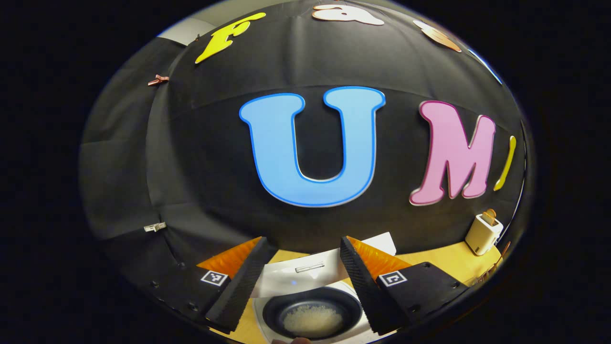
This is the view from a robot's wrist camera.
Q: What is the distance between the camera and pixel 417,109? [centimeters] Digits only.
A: 25
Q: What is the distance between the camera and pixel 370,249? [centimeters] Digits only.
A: 11
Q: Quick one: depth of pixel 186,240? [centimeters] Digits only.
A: 45
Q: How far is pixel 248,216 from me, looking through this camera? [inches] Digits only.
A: 19
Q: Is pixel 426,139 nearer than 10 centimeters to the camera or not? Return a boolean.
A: false
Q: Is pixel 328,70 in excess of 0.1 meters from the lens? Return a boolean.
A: true
